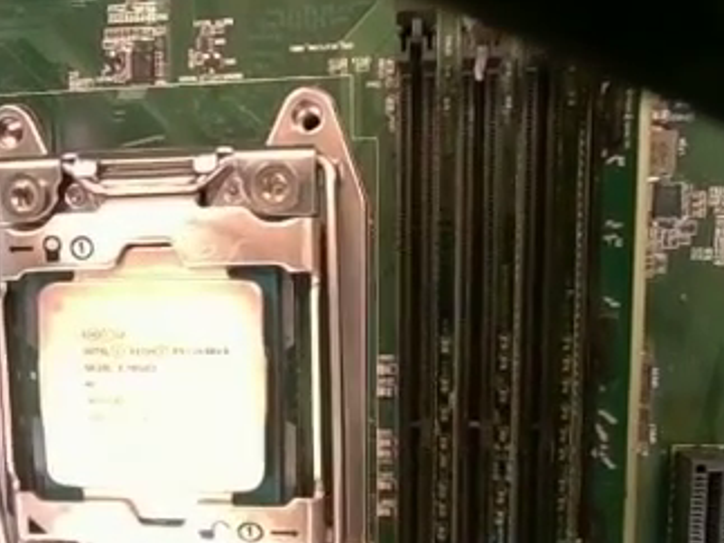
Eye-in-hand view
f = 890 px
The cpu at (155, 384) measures four centimetres across.
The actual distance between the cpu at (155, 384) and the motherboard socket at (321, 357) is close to three centimetres.
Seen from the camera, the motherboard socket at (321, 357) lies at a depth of sixteen centimetres.
